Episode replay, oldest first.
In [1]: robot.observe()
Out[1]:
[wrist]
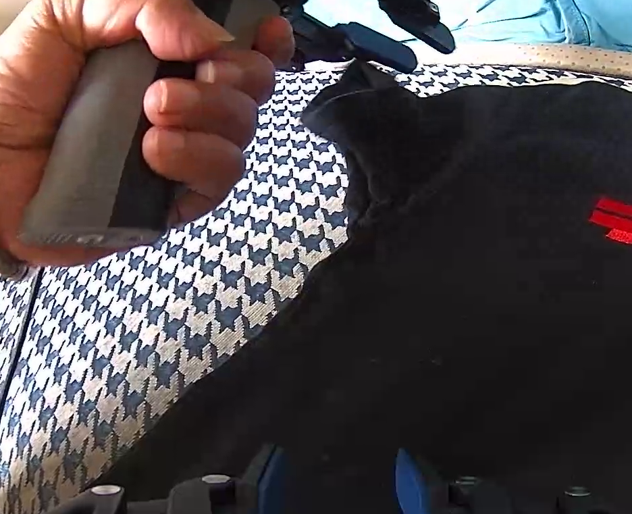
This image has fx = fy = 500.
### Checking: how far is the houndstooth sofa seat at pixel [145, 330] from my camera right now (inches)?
about 10.8 in

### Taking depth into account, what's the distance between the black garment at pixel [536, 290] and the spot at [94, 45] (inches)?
about 7.3 in

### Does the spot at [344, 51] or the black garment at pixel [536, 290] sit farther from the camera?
the spot at [344, 51]

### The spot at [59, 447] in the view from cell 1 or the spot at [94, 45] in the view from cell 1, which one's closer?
the spot at [94, 45] in the view from cell 1

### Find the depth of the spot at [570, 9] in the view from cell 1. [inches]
about 13.9 in

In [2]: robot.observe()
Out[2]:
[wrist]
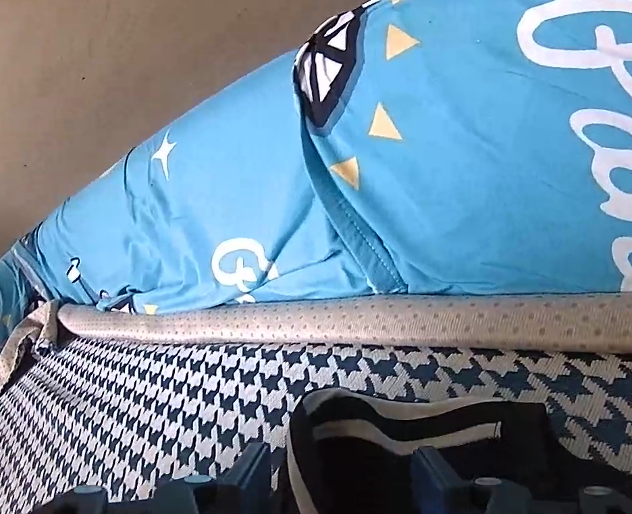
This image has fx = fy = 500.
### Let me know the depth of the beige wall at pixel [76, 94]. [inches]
about 48.2 in

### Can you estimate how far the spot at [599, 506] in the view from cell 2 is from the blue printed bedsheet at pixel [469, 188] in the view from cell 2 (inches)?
about 7.4 in

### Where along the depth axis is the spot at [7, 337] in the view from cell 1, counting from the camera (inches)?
about 13.1 in

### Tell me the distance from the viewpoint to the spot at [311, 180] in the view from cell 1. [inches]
about 13.6 in

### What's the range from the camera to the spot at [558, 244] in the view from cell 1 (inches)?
about 8.1 in

